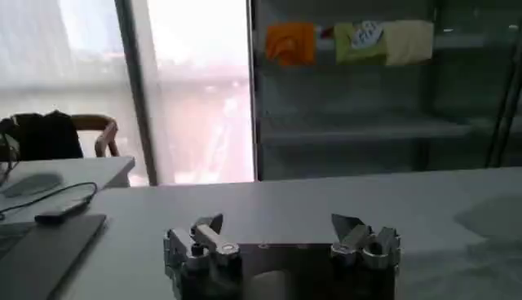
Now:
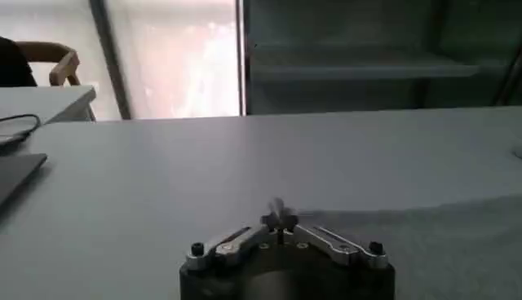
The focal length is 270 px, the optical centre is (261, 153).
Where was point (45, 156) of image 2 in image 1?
[104, 215]
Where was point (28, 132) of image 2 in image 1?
[91, 196]
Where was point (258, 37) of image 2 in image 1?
[270, 105]
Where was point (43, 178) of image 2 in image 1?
[104, 233]
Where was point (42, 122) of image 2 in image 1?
[99, 188]
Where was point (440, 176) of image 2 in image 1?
[404, 231]
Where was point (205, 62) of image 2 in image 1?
[223, 126]
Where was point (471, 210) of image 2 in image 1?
[422, 258]
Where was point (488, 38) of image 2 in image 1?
[474, 102]
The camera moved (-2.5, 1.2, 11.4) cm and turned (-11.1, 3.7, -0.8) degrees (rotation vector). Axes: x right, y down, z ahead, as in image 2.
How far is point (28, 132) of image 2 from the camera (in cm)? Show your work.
Same point in image 1: (91, 196)
Lens distortion: small
Without the rotation = (91, 196) rotated by (11.1, -3.7, 0.8) degrees = (67, 141)
Disparity in x = 67 - 28 = 39 px
Pixels from centre = 67 - 261 = -194 px
Depth = (focal length * move right - pixels from centre * move ahead) / disparity = (270 * (-2.5) - (-194) * 11.4) / 39 = (-675 - (-2211.6)) / 39 = 1536.6 / 39 = 39.4 cm
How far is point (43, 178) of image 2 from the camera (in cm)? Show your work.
Same point in image 1: (104, 233)
Lens distortion: small
Without the rotation = (104, 233) rotated by (11.1, -3.7, 0.8) degrees = (85, 178)
Disparity in x = 85 - 43 = 42 px
Pixels from centre = 85 - 261 = -176 px
Depth = (focal length * move right - pixels from centre * move ahead) / disparity = (270 * (-2.5) - (-176) * 11.4) / 42 = (-675 - (-2006.4)) / 42 = 1331.4 / 42 = 31.7 cm
